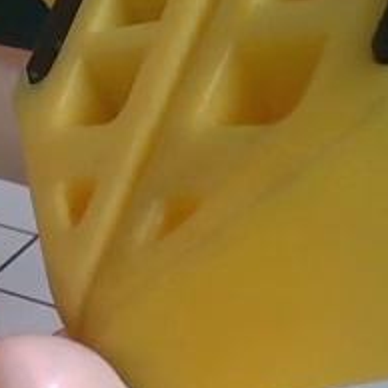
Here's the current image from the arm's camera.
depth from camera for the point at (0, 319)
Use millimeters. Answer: 509 mm
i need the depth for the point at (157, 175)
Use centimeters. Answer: 7.8 cm
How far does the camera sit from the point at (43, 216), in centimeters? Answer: 8.4 cm
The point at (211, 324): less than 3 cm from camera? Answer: no
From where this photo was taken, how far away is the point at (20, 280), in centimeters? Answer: 56.2 cm
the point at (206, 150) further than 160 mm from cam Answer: no
